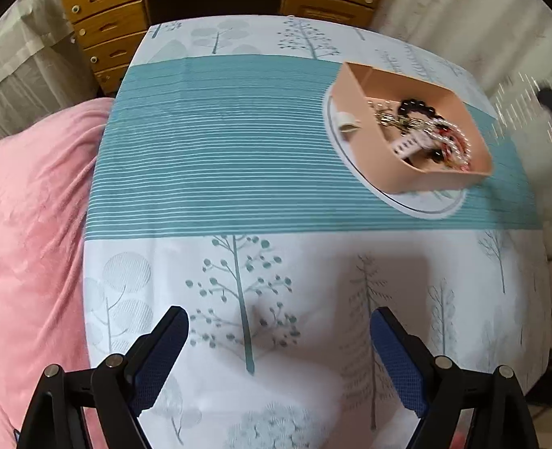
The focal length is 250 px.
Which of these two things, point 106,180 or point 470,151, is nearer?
point 106,180

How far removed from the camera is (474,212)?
0.760 feet

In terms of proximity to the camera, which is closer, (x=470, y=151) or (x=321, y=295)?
(x=321, y=295)

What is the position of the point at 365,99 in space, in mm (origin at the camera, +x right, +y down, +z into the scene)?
(77, -110, 187)

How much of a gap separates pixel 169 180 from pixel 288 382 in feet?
0.623

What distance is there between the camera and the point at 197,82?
23.4 centimetres

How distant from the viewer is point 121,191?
7.46 inches

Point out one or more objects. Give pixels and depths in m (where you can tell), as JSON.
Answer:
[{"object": "pink quilt", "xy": [15, 231]}, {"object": "pink tray", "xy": [375, 155], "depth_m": 0.194}]

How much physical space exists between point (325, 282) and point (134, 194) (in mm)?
176

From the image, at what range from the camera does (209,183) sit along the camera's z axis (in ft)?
0.656

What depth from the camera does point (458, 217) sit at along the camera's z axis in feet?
0.738

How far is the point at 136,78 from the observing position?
231 millimetres

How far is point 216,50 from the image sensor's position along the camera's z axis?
0.256m

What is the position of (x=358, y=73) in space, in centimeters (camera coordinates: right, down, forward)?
(8.6, -16.1, 21.8)

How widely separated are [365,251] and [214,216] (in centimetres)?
12.7

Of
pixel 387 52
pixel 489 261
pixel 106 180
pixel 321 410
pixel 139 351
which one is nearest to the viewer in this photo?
pixel 139 351

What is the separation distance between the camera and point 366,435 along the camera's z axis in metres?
0.150

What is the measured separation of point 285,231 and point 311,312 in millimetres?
66
